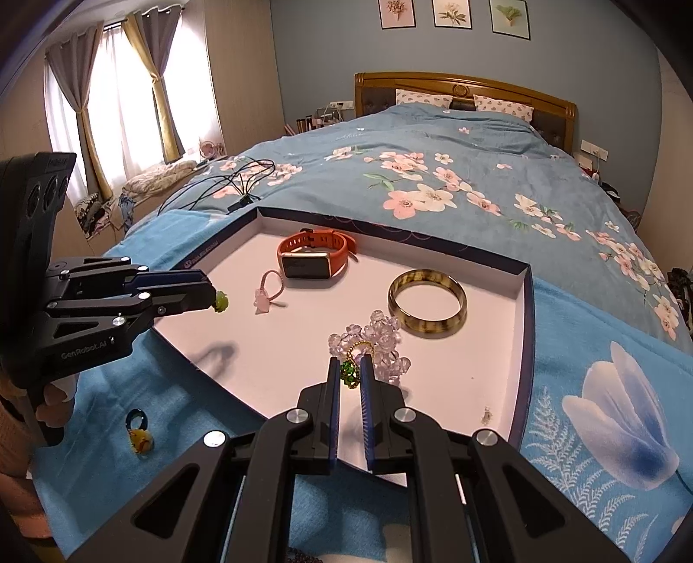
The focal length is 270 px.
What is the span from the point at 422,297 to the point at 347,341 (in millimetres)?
76

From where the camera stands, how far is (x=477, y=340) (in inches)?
6.85

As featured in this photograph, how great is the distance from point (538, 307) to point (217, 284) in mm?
298

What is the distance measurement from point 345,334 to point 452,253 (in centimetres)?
11.7

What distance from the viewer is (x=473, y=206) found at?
46.5cm

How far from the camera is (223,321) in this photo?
206 mm

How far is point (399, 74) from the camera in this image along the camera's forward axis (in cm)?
152.7

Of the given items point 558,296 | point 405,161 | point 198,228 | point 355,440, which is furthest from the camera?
point 405,161

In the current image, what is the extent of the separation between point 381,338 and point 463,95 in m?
2.12

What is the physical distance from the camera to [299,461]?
61 mm

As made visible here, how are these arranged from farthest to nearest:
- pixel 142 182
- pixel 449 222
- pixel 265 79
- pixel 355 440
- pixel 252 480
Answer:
pixel 265 79, pixel 142 182, pixel 449 222, pixel 355 440, pixel 252 480

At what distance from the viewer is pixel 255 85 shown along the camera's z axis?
1854 millimetres

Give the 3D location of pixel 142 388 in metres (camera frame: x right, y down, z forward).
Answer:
(-0.166, 0.072, 0.159)

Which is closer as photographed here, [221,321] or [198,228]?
[221,321]

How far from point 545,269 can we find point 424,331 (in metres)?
0.31

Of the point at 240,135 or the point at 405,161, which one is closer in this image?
the point at 405,161

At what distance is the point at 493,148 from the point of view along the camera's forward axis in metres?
1.02

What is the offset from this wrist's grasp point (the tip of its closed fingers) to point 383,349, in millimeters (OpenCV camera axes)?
(21, -6, 31)

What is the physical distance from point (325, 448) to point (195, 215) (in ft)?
1.46

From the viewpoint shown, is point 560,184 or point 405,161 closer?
point 405,161

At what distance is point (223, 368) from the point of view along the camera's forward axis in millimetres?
173

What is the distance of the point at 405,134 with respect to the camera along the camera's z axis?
869 mm

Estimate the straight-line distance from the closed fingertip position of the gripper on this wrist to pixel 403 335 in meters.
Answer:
0.07

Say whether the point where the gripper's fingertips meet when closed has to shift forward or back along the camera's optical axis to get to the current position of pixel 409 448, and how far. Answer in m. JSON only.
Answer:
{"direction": "back", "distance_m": 0.066}

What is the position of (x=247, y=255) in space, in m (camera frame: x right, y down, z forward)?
(-0.110, -0.048, 0.272)

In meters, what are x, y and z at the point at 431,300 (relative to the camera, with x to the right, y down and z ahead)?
(0.066, 0.001, 0.204)

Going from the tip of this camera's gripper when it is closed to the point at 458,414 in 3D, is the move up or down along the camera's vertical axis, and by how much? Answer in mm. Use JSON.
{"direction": "down", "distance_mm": 31}
